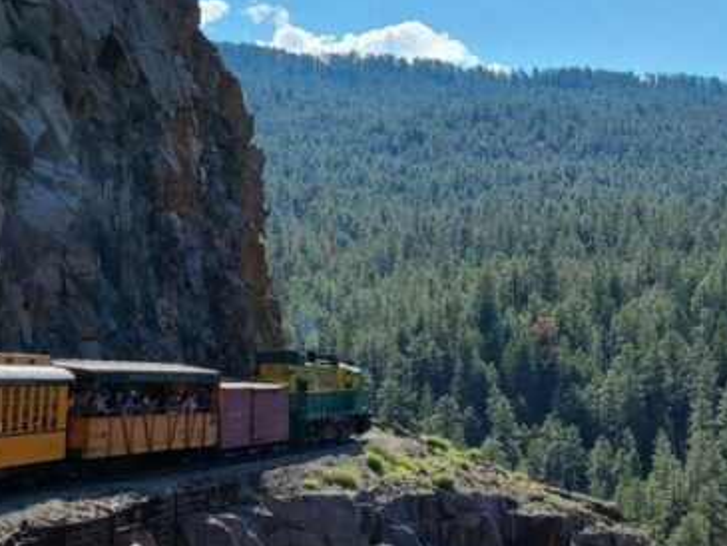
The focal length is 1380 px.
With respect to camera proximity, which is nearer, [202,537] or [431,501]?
[202,537]

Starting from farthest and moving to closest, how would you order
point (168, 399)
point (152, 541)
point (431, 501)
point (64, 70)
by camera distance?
point (64, 70) → point (431, 501) → point (168, 399) → point (152, 541)

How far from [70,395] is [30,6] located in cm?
2557

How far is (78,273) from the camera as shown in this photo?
51.7 metres

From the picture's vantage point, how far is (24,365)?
105 feet

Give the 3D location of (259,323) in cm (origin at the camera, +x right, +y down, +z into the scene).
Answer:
(-546, 268, 7286)

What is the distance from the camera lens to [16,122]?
50.0 metres

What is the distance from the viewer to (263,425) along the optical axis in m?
47.5

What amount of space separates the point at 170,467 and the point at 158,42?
3150 centimetres

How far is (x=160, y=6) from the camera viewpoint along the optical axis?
2675 inches

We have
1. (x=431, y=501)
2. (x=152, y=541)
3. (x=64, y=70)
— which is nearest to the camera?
(x=152, y=541)

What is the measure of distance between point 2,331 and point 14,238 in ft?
14.0

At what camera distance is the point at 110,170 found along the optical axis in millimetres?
57075

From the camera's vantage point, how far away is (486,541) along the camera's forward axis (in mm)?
48399

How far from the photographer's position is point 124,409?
36.1 metres

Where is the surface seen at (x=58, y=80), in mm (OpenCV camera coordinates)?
(-11994, -7571, 54364)

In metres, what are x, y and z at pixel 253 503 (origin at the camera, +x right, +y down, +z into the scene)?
(-2.80, 5.89, 35.42)

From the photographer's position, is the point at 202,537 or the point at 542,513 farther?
the point at 542,513

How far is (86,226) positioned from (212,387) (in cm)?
1385

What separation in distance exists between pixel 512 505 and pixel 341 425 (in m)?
8.72

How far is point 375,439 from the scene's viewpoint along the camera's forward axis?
61847mm

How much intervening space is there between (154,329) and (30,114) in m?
10.5

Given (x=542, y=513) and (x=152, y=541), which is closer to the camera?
(x=152, y=541)
